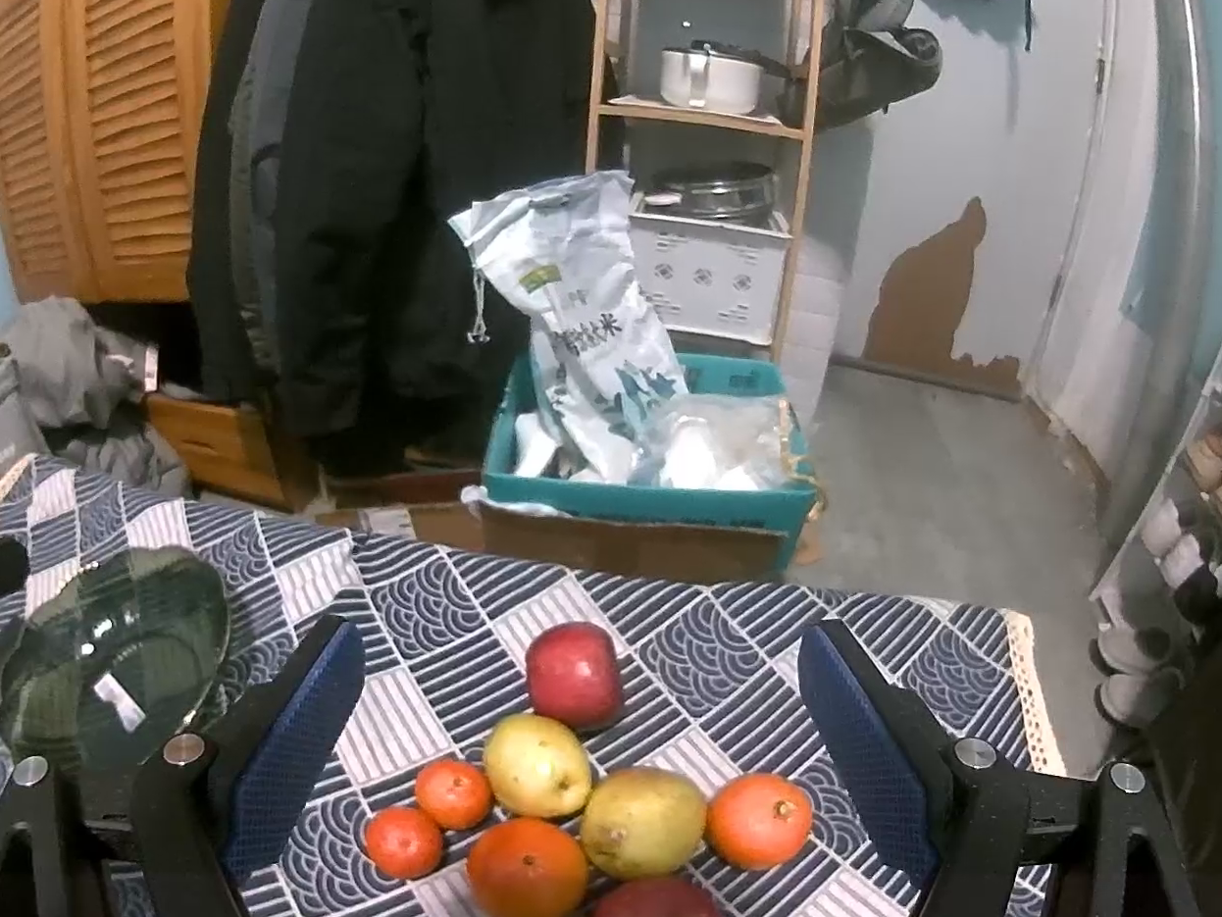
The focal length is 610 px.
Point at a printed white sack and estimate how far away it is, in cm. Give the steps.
Pixel: (550, 244)
Edge pixels: (532, 185), (644, 424)
Span in the image = √((644 - 532)² + (424 - 185)²) = 264 px
Real span ≈ 28.8 cm
Distance from the camera = focal length × real span / span in the image = 610 × 28.8 / 264 = 66.5 cm
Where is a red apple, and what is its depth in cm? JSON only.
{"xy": [572, 669], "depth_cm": 35.2}
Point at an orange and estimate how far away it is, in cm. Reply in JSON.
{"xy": [523, 868], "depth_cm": 25.9}
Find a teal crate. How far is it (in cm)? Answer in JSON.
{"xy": [757, 509], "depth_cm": 60.7}
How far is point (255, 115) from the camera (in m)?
0.545
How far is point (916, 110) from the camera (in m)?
1.169
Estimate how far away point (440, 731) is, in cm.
37.1
